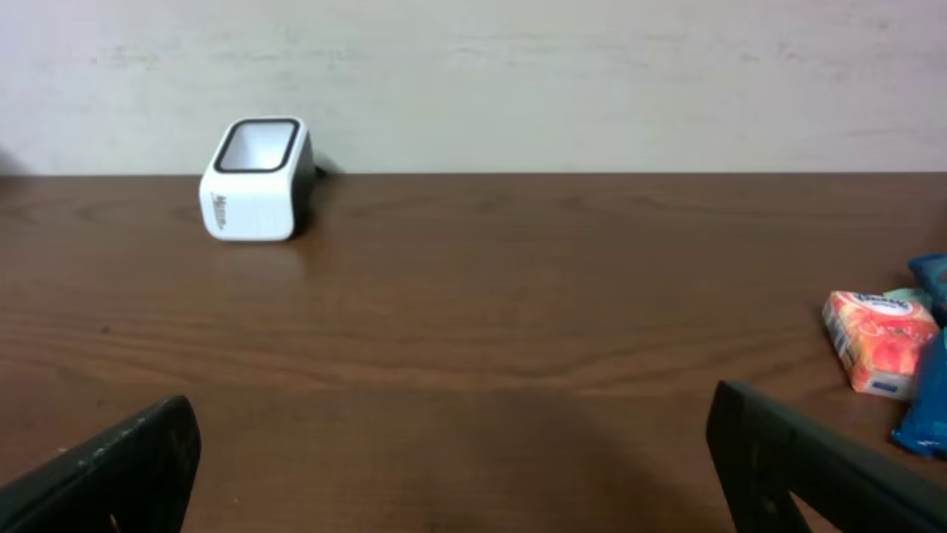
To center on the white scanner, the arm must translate left.
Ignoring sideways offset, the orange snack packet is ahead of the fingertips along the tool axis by 181 millimeters.
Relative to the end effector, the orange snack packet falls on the right.
